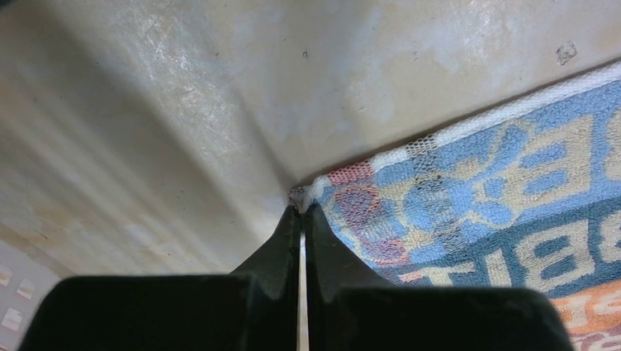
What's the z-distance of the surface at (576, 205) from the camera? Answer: 0.154 m.
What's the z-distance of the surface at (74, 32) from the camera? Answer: 0.098 m.
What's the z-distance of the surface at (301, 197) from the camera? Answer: 0.143 m.
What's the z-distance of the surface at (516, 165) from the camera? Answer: 0.138 m.
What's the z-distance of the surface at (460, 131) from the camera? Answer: 0.127 m.
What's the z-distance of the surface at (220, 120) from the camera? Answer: 0.120 m.
